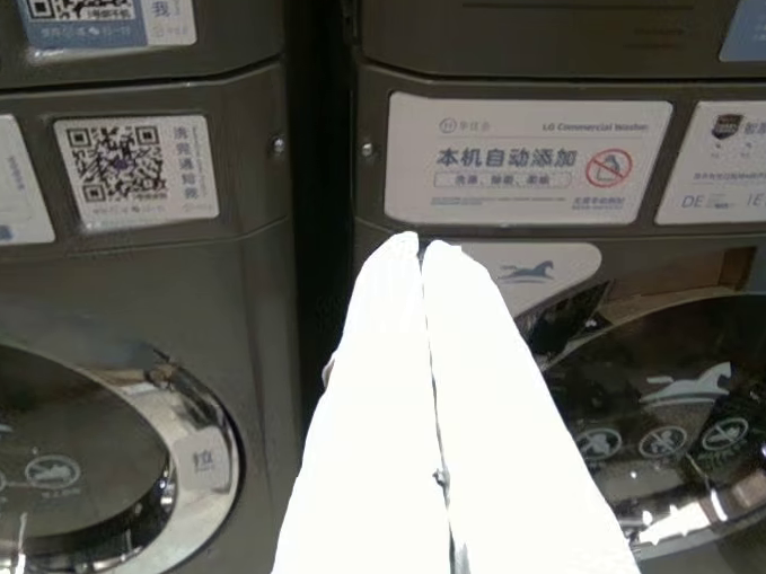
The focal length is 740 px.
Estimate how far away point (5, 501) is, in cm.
80.0
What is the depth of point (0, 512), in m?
0.816
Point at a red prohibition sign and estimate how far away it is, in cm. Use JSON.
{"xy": [609, 166], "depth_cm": 53.3}
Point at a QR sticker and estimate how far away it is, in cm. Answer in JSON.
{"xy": [139, 160], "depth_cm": 50.8}
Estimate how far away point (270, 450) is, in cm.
79.2
